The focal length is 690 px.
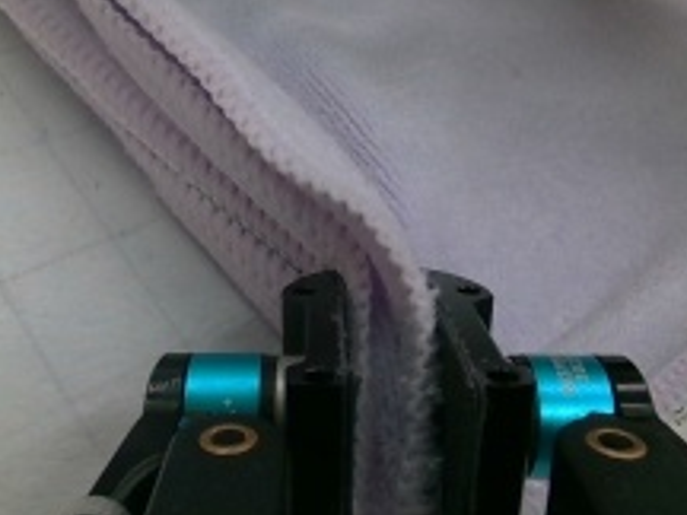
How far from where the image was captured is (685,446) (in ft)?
0.24

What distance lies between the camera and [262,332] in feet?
0.33

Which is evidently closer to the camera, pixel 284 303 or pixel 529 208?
pixel 284 303

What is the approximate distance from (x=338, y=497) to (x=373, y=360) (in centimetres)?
2.4

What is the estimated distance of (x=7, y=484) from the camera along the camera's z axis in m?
0.09

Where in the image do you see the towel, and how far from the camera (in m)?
[628,125], 0.177 m

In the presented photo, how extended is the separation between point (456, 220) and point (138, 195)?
0.189 ft

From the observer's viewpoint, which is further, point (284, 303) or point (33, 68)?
point (33, 68)

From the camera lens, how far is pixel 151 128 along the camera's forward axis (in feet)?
0.35

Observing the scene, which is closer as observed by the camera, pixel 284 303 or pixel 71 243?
pixel 284 303

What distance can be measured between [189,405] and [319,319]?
1.8 cm

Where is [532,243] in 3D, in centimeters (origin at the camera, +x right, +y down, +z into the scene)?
(3.6, -0.3, 13.6)

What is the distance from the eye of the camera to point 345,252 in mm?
95

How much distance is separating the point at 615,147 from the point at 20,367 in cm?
14.0

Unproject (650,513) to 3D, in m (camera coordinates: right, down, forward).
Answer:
(0.027, 0.023, 0.060)

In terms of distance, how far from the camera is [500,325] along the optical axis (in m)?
0.12

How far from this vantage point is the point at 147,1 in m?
0.10

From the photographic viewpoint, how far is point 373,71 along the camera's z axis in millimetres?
151
